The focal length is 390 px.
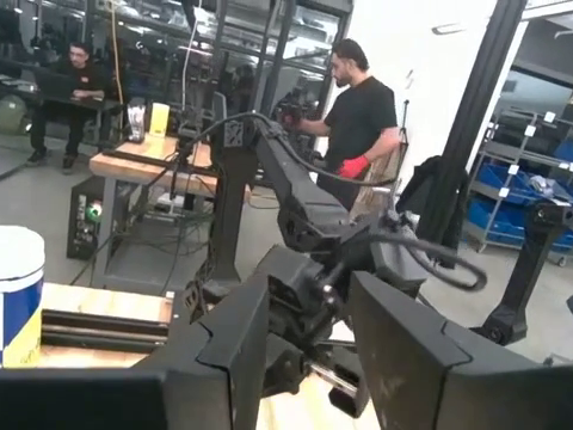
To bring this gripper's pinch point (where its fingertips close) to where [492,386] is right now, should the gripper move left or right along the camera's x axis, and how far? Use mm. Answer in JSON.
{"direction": "right", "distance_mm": 18}

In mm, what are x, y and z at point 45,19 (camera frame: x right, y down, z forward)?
(-2503, -2031, 3948)

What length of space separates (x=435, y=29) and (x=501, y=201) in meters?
2.187

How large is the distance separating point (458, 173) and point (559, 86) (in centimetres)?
534.0

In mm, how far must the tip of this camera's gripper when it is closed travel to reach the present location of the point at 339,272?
252

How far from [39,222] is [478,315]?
11.413 feet

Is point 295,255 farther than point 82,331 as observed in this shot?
No

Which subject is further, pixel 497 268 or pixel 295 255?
pixel 497 268

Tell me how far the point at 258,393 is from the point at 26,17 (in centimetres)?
510.7

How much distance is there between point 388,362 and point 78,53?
4721 mm

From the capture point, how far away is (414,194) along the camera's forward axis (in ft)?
9.530

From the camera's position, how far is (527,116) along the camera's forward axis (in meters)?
4.613

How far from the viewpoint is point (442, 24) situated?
4.499 meters

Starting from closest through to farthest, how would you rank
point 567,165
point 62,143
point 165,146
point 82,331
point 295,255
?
point 295,255
point 82,331
point 165,146
point 62,143
point 567,165

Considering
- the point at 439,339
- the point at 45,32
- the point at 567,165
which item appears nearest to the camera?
the point at 439,339

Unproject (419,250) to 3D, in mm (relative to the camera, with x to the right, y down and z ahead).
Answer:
(122, 32, 357)

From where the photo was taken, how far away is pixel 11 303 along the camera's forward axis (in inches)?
19.79

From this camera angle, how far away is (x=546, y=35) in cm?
481.1

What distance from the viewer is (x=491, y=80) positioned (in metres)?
0.619

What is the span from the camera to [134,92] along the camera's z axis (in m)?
4.337

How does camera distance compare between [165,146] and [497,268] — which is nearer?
[165,146]

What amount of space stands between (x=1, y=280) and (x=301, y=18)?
5.083 m

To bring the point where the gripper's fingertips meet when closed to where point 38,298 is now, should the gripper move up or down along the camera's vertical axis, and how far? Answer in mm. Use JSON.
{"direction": "down", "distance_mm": 101}

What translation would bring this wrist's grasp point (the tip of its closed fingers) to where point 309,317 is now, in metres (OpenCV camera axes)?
(0.013, 0.070, 0.231)

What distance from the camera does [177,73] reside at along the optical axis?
4.413 meters

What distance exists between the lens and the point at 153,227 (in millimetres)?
2805

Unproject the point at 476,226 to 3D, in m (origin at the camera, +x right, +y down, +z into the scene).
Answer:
(2.387, 0.143, 4.885)
